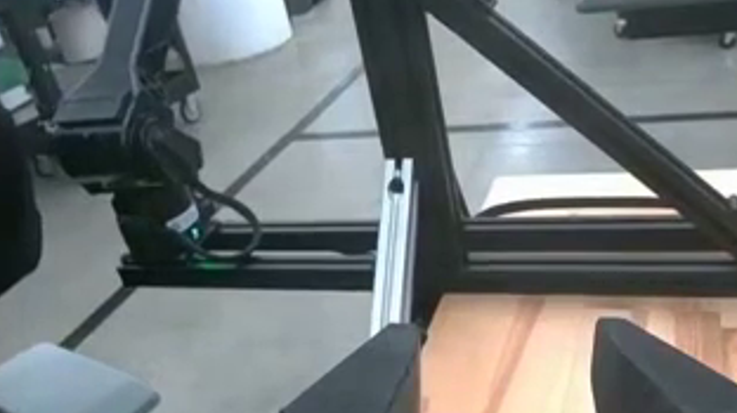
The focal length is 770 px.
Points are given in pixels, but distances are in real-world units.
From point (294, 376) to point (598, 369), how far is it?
1853mm

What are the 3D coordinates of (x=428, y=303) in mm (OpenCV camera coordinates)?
(43, 67, 530)

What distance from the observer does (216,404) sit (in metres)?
1.865

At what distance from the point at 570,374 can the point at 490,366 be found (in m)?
0.049

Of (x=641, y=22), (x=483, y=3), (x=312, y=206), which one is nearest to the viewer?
(x=483, y=3)

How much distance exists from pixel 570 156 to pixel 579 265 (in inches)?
84.21

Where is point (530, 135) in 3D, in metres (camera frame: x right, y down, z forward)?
(0.602, -0.261, 2.794)

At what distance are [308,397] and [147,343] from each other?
7.250 ft

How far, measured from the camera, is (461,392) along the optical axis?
45.1 centimetres

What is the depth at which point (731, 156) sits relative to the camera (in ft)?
7.859

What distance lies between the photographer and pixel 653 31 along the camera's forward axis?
911 mm

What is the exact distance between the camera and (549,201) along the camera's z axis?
0.594 meters

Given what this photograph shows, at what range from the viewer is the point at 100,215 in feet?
10.005

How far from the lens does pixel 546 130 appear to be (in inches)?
110.34

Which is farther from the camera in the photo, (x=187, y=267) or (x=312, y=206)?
(x=312, y=206)

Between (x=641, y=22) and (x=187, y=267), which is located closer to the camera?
(x=187, y=267)

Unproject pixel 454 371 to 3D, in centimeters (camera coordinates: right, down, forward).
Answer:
(5.4, 10.2, 47.0)

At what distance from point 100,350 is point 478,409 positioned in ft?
6.402

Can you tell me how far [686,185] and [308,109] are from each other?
10.386 feet

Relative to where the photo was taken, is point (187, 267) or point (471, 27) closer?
point (471, 27)

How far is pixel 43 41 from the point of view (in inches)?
138.66

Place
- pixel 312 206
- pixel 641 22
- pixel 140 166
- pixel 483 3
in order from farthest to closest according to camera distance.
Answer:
pixel 312 206 → pixel 641 22 → pixel 140 166 → pixel 483 3

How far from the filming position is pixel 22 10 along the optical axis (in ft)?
10.578
